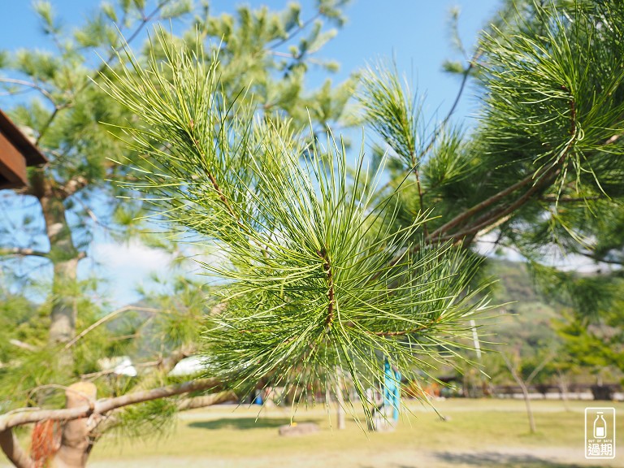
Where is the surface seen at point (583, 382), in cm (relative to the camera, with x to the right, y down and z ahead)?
(1043, 569, 1543)

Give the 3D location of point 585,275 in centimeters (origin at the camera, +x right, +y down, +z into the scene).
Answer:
(105, 16, 155)

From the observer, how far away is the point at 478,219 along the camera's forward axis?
0.74 metres

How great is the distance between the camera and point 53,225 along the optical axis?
102 inches

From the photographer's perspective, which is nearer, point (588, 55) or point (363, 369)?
point (588, 55)

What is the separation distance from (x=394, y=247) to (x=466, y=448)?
5.61 meters

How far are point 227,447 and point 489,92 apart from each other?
6.16 meters

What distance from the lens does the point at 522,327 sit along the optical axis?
3862cm

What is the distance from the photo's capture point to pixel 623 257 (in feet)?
5.20

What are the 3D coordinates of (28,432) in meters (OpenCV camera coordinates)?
(-0.93, 0.66, 1.33)

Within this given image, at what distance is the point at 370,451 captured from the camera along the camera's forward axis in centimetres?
509

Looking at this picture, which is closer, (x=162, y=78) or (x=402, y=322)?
(x=162, y=78)

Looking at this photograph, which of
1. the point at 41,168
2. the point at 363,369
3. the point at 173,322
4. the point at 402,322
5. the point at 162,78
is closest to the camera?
the point at 162,78

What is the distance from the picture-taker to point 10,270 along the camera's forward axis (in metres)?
2.37

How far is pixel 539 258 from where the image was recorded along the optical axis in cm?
125

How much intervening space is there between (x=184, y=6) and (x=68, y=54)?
683 mm

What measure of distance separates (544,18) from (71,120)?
6.51 ft

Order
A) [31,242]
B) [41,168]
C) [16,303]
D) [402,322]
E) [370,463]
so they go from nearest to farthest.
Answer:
[402,322]
[16,303]
[41,168]
[31,242]
[370,463]

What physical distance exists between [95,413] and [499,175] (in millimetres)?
1016

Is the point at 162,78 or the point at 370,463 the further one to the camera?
the point at 370,463

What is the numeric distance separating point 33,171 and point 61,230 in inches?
19.5

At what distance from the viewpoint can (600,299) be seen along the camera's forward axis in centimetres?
132

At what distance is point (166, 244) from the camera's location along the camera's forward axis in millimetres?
1544
